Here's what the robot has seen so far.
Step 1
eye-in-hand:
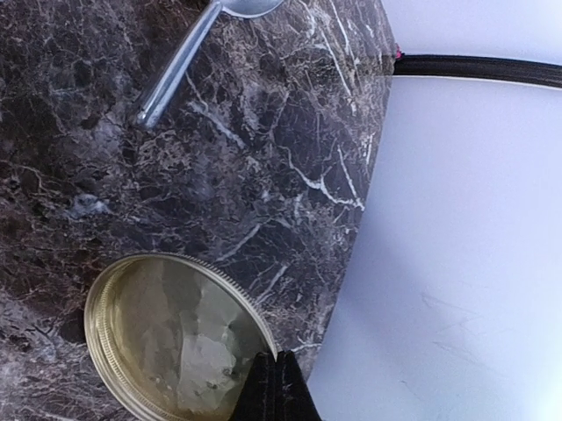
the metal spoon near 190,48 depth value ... 4.3 inches.
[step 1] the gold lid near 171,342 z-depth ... 4.5 inches.
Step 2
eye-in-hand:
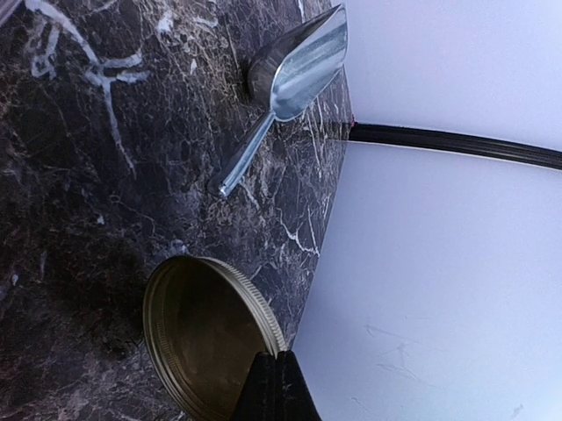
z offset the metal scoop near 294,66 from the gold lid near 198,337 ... 2.3 inches.
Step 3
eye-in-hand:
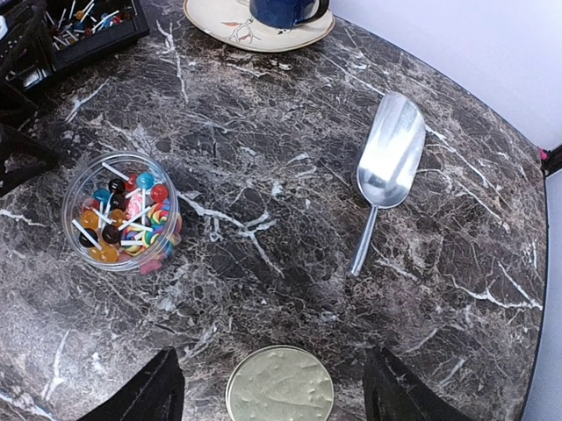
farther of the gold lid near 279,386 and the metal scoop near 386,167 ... The metal scoop.
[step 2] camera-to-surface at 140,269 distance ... 5.4 inches.
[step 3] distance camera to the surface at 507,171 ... 13.6 inches.
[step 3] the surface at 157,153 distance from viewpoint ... 10.4 inches.
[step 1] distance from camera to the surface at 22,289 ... 3.4 inches.
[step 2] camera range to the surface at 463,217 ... 19.1 inches.
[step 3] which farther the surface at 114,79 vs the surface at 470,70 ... The surface at 470,70.
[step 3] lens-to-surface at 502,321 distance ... 10.3 inches.
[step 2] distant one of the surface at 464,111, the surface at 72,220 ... The surface at 464,111.
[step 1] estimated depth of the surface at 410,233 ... 15.4 inches.
